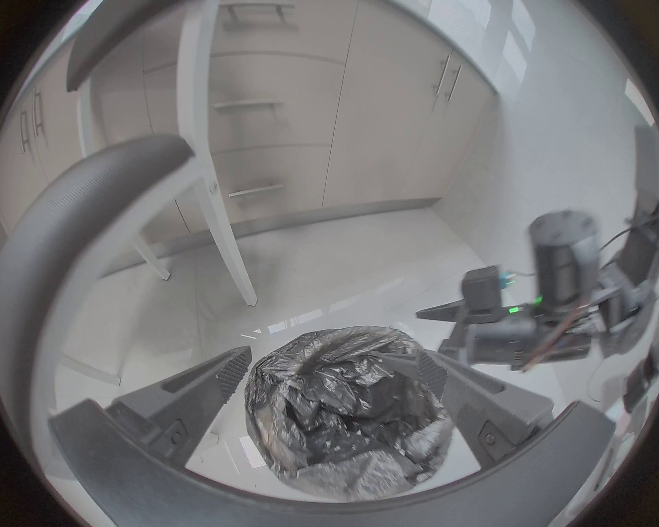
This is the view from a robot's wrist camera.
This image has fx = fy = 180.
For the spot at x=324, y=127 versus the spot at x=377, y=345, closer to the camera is the spot at x=377, y=345.
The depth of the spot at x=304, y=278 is 56 cm.
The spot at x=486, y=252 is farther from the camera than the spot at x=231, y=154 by 40 cm.
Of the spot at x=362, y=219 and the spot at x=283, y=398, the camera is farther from the spot at x=362, y=219.
